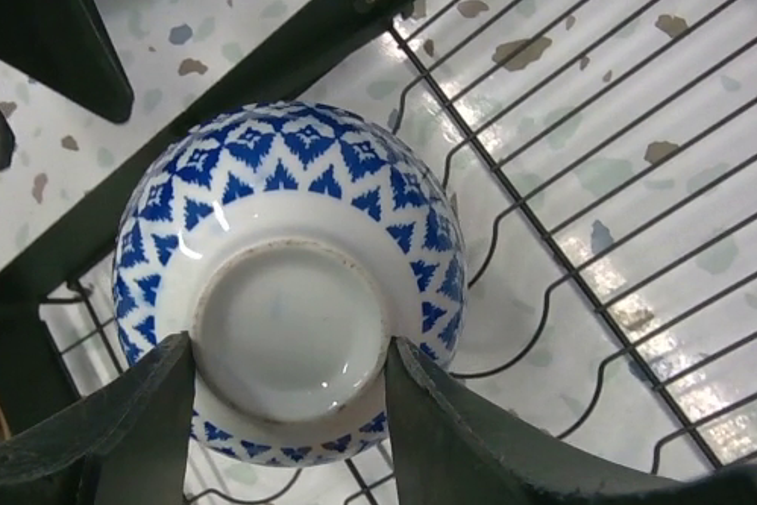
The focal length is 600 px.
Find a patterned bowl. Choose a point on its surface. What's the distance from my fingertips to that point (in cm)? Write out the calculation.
Where the fingertips would meet: at (290, 351), depth ≈ 14.9 cm
Patterned bowl: at (288, 235), depth ≈ 14.2 cm
Forward = object depth - fingertip depth = 14.2 - 14.9 = -0.7 cm
Right of the fingertips ≈ 0.0 cm
Down from the fingertips ≈ -2.8 cm
Straight-line distance = √(forward² + right² + down²) = √((-0.7)² + 0.0² + (-2.8)²) = 2.9 cm
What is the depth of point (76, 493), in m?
0.073
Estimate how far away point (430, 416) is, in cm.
10.3
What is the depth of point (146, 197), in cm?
16.2
